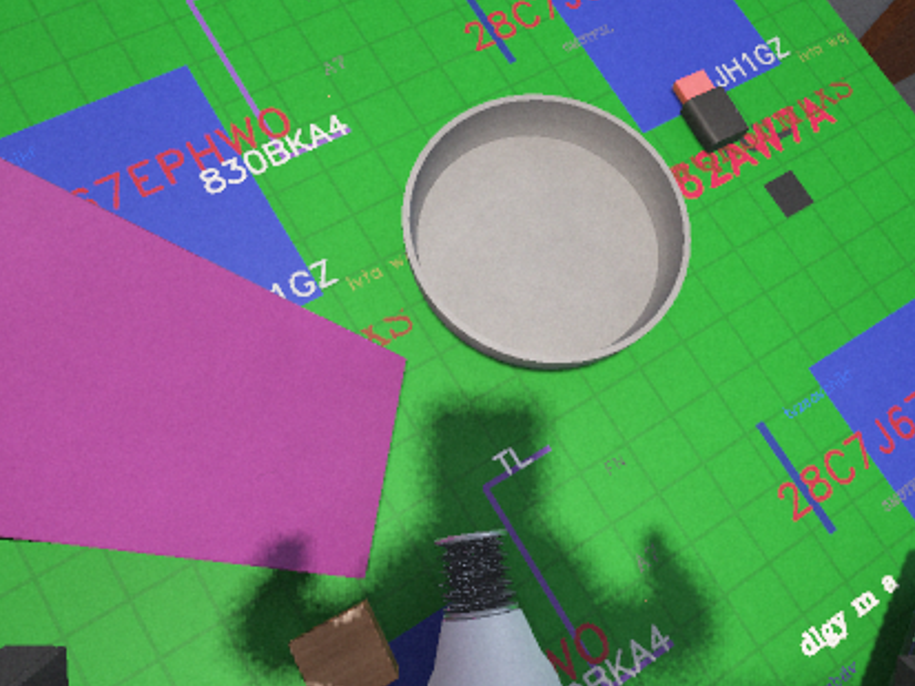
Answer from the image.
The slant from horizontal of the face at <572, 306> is 0 deg.
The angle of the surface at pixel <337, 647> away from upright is 90 deg.
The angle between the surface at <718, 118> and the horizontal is 1 deg.
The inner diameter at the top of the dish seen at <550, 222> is 10.6 cm.
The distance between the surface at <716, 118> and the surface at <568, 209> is 8.1 cm.
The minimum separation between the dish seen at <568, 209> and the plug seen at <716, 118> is 3.8 cm.
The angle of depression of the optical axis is 72 deg.
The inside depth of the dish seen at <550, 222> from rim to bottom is 2.0 cm.
